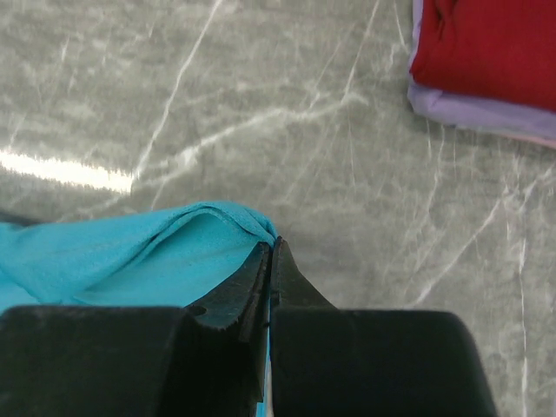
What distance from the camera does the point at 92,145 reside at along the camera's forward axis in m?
0.231

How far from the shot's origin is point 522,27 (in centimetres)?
20.6

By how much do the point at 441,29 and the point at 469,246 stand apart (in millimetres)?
184

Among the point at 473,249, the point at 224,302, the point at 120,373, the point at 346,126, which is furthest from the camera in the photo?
the point at 473,249

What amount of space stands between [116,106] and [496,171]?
32.1cm

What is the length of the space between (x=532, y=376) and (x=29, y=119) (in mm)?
464

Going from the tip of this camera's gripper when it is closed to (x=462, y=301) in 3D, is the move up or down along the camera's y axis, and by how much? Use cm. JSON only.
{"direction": "down", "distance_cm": 6.4}

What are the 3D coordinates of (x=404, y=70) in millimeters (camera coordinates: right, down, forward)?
(102, -116, 289)

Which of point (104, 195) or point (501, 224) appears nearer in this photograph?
point (104, 195)

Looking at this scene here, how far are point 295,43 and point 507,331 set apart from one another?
0.314m

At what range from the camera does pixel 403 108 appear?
288 mm

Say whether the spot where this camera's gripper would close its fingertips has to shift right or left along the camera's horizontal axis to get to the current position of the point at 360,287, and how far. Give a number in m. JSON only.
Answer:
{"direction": "right", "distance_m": 0.067}

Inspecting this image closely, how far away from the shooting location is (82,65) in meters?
0.230

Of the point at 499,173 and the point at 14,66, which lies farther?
the point at 499,173

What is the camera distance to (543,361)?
31.8cm

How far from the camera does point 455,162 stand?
11.78 inches

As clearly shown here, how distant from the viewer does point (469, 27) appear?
0.668 ft

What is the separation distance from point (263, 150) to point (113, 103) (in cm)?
10.9

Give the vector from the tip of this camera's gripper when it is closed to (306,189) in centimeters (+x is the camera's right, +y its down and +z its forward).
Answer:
(2.2, -3.2, 11.7)

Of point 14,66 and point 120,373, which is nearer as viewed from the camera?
point 120,373

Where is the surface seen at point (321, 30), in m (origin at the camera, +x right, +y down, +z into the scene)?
(0.029, -0.141, 0.272)

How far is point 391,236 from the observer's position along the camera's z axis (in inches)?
11.13

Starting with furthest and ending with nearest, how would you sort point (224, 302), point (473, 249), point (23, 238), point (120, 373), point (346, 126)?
point (473, 249)
point (346, 126)
point (23, 238)
point (224, 302)
point (120, 373)

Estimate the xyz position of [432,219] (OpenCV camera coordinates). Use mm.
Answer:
(127, 10, 292)

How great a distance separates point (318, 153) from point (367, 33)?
11.1 cm

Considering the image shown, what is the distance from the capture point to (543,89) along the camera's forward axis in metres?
0.215

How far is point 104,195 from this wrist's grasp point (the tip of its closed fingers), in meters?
0.146
